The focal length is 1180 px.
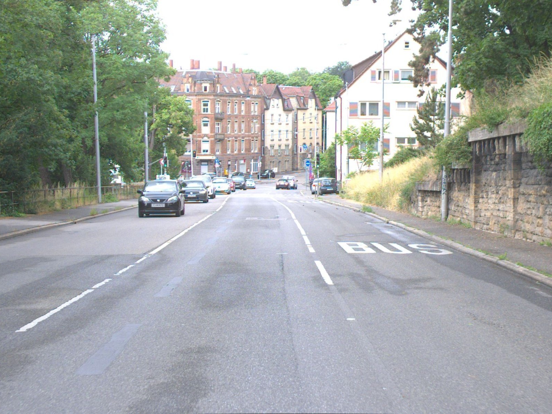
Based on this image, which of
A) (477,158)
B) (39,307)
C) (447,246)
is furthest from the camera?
(477,158)

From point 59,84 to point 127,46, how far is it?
31184 mm

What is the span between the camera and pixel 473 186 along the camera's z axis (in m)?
35.3

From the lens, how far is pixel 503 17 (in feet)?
127

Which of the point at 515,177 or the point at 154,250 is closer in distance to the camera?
the point at 154,250

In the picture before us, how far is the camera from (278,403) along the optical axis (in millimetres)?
7934

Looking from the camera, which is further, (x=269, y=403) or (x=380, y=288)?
(x=380, y=288)

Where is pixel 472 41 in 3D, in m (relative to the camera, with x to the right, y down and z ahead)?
(6.27, -5.27, 37.74)

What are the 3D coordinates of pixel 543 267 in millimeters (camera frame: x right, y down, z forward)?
(4346, 968, 19140)

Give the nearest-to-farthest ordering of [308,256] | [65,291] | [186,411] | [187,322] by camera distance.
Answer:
[186,411], [187,322], [65,291], [308,256]

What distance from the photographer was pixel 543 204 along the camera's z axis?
25.8 meters

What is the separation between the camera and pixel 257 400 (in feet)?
26.5

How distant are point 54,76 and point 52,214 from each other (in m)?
5.76

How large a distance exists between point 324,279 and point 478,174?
662 inches

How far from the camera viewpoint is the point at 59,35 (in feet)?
162

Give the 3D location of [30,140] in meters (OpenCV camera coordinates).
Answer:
(-8.91, -2.38, 43.07)

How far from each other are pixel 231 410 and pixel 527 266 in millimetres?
12630

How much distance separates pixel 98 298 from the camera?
14.5 metres

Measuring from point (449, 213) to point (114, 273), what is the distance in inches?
878

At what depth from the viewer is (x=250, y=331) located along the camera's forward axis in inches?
454

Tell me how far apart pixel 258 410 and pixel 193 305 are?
20.4 ft

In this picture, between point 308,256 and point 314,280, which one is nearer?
point 314,280

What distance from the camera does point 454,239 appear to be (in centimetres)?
2808
